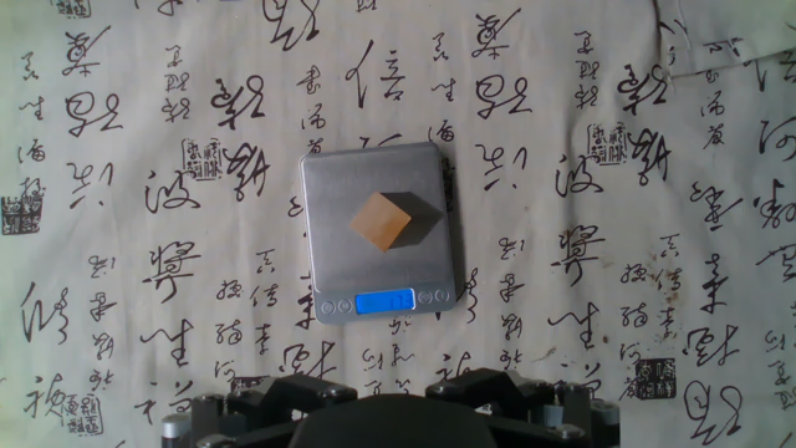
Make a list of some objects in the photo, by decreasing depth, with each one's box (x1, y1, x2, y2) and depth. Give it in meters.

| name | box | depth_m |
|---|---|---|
| silver digital scale | [301, 142, 455, 324] | 0.409 |
| wooden cube | [349, 193, 412, 253] | 0.377 |

